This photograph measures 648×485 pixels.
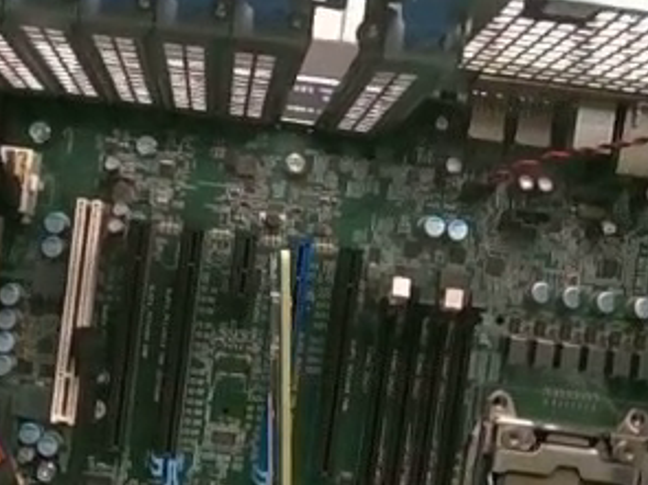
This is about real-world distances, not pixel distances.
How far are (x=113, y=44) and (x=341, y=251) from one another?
125 millimetres

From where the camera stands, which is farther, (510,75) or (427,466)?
(427,466)

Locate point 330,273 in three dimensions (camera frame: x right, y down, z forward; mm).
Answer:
(2, 13, 346)

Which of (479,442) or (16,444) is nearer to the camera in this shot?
(16,444)

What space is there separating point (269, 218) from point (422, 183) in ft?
0.21

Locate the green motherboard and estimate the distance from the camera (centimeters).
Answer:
(227,400), 33.8 centimeters

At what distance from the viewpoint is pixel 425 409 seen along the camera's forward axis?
1.133 ft

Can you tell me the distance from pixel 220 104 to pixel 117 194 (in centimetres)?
5.6

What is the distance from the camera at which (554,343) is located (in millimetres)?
352

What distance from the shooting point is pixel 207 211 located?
34.2 cm

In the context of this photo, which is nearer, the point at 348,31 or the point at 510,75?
the point at 348,31

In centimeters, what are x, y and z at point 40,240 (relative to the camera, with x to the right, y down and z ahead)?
(-11.1, -0.1, 33.0)

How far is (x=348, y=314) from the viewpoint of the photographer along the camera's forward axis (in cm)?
34.1

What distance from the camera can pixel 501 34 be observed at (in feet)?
0.91

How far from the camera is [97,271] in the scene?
327mm

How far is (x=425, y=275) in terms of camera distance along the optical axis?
0.34 metres

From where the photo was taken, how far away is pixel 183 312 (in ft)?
1.09

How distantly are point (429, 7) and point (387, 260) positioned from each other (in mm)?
133
